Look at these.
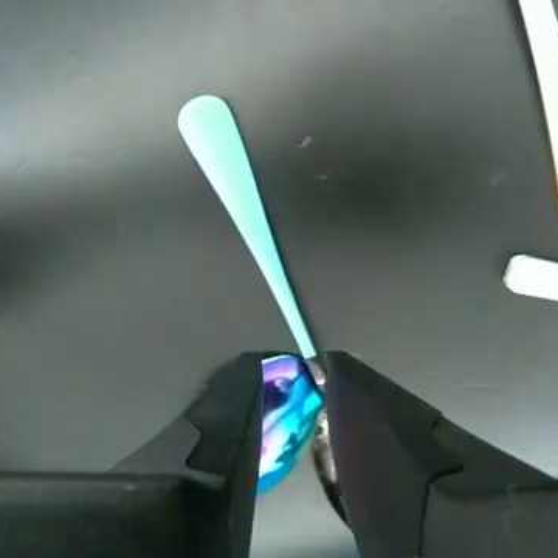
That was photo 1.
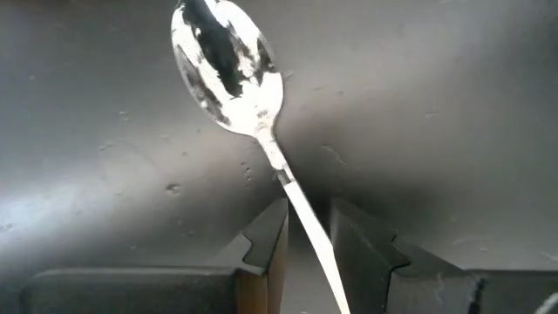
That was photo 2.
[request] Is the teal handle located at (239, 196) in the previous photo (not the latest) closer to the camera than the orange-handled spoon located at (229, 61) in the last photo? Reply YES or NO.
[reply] NO
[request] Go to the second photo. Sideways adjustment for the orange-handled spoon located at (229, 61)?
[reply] left 1.1 inches
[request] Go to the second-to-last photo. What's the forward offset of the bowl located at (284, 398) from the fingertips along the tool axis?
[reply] 2.7 inches
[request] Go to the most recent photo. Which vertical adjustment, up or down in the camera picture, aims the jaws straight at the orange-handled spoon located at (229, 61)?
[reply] up
